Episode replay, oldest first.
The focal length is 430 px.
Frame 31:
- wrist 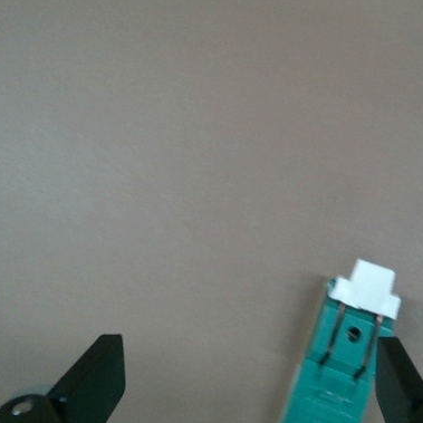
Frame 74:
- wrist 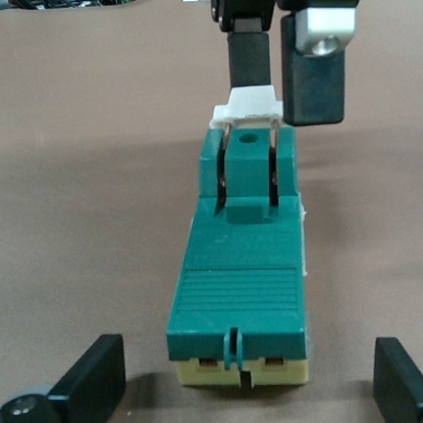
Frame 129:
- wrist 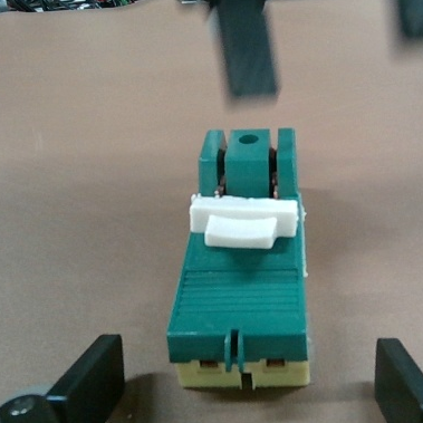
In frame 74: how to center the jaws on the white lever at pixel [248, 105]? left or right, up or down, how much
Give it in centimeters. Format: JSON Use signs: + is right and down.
{"right_cm": -0.4, "down_cm": -10.3}
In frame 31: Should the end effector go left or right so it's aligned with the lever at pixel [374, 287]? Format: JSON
{"value": "right"}
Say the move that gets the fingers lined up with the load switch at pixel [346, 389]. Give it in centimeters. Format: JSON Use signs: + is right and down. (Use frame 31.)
{"right_cm": 5.1, "down_cm": 5.8}
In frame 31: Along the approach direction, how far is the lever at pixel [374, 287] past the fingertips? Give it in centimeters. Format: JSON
{"value_cm": 8.4}
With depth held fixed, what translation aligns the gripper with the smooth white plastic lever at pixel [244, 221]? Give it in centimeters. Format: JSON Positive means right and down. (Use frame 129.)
{"right_cm": -0.1, "down_cm": -5.4}
